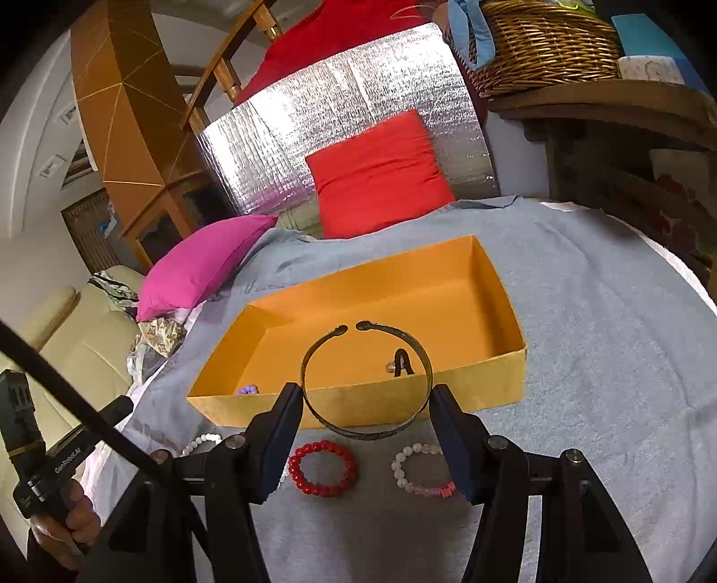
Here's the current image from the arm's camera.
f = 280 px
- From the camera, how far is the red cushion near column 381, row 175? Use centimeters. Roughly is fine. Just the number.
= 73
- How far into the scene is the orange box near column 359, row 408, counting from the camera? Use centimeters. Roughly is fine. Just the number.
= 22
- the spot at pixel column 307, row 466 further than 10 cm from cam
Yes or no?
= yes
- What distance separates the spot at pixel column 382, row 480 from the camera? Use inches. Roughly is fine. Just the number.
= 7
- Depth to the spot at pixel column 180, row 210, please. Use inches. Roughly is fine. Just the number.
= 31
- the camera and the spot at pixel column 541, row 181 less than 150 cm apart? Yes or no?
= yes
